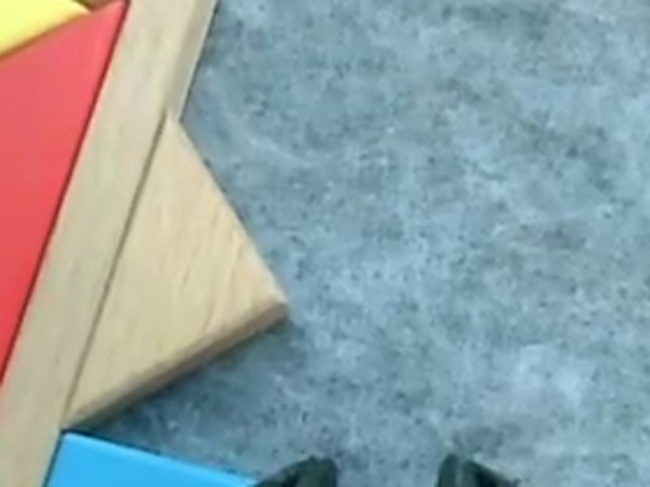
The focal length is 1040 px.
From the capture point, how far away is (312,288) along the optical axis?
152 millimetres

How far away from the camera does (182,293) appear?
0.471 feet

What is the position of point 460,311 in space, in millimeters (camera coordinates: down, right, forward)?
(10, 20, 149)

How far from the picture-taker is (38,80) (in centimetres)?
15.4

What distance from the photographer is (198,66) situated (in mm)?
164

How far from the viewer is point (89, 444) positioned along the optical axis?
139 millimetres

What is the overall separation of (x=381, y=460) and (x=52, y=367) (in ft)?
0.151

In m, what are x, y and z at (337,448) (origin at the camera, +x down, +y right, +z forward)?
(0.029, 0.002, 0.145)

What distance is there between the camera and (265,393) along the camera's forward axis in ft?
0.486

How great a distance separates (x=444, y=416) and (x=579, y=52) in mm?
60

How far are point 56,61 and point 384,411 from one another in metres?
0.069

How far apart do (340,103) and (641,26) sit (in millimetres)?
48

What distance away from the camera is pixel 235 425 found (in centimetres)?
14.7

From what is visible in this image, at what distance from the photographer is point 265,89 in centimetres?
16.2

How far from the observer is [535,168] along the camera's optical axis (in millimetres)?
155

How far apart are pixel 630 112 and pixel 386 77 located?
37 millimetres

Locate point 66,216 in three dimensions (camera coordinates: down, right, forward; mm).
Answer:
(-4, -36, 148)

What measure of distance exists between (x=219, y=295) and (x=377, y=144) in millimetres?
35
